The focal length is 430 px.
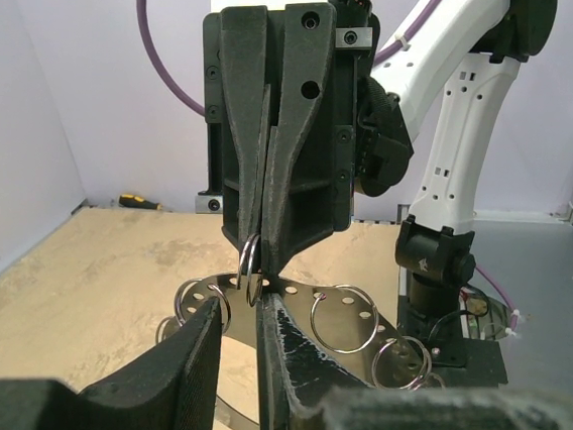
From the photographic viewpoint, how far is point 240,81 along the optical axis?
0.583 ft

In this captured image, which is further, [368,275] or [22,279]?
[22,279]

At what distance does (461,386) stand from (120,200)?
2.663ft

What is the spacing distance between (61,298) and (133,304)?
0.136 m

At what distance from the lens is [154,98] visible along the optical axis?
2.847ft

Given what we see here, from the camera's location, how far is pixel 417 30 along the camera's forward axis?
14.81 inches

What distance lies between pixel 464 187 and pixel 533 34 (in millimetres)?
158

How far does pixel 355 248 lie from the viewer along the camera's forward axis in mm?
762

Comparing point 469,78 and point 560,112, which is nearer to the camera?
point 469,78

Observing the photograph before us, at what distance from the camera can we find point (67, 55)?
86.6 cm

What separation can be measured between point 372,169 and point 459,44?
16.0cm

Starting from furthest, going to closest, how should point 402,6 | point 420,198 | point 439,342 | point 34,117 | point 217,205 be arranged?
point 34,117 → point 402,6 → point 439,342 → point 420,198 → point 217,205

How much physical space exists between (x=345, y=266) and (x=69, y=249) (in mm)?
536

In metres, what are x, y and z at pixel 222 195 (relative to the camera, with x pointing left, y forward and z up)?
(0.032, 0.217, 0.010)

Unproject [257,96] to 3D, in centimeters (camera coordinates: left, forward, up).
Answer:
(1.2, 17.3, 4.7)

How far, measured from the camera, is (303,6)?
0.604 feet

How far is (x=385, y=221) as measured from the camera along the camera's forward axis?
2.830ft

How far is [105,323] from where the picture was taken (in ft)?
2.095

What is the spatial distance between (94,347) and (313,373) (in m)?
0.604

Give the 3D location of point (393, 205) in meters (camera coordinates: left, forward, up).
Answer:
(-0.211, 0.866, 0.018)

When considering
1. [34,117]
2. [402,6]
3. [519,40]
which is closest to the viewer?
[519,40]

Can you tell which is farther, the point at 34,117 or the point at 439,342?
the point at 34,117

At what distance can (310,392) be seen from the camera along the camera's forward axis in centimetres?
7.1
